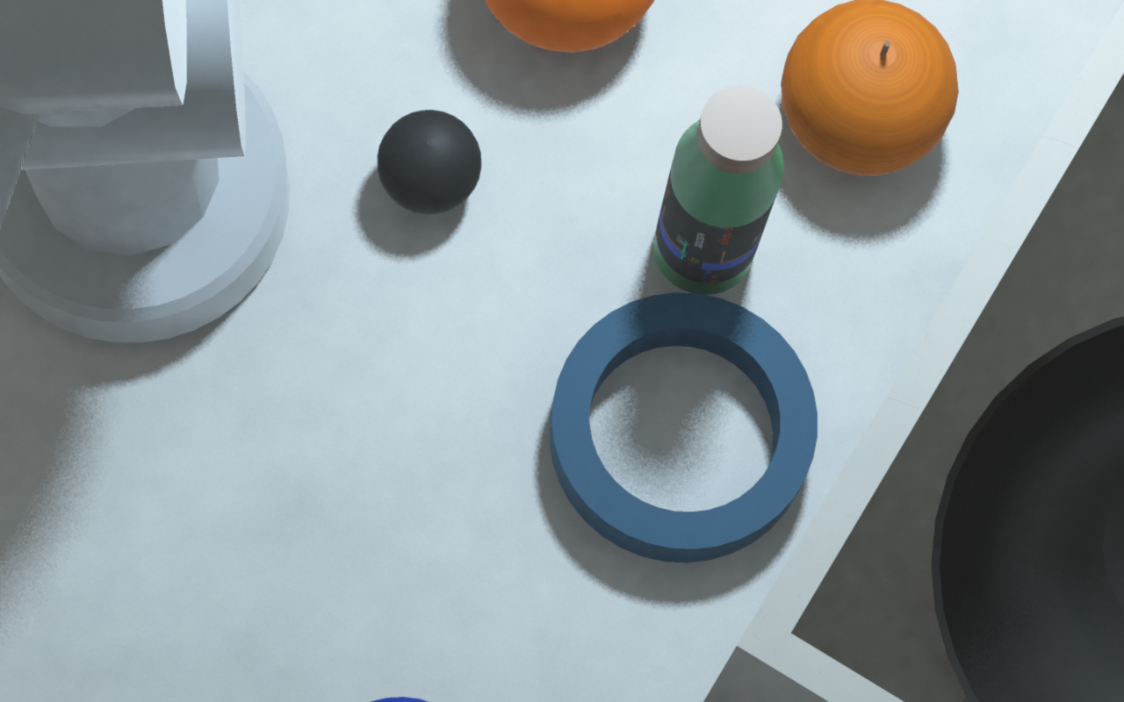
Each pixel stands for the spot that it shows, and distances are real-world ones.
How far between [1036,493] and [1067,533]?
0.021 metres

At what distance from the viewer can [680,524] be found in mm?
1014

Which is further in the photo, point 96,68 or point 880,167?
point 880,167

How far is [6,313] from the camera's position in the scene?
105.1 cm

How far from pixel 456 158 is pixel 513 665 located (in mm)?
203

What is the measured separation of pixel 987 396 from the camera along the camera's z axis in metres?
1.059

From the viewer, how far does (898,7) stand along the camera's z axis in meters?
1.050

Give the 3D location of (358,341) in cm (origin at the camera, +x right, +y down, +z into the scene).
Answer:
(-8.3, -0.4, 105.5)

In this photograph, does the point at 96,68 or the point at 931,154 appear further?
the point at 931,154

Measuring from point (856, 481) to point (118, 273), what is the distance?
34.4 cm

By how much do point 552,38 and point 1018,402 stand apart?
262 mm

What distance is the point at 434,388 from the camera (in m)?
1.051

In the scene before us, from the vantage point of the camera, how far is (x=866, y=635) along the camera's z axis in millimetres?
1026

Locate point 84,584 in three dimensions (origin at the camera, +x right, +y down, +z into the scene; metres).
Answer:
(-0.188, 0.092, 1.019)

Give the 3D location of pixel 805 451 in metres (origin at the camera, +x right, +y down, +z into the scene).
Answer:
(0.096, 0.040, 1.026)

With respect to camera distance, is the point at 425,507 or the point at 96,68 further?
the point at 425,507

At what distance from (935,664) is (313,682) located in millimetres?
245

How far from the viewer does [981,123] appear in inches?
43.25

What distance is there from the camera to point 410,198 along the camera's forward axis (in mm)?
1045

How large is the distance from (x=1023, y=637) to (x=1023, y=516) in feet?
0.145

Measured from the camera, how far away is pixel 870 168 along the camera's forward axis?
1.054m
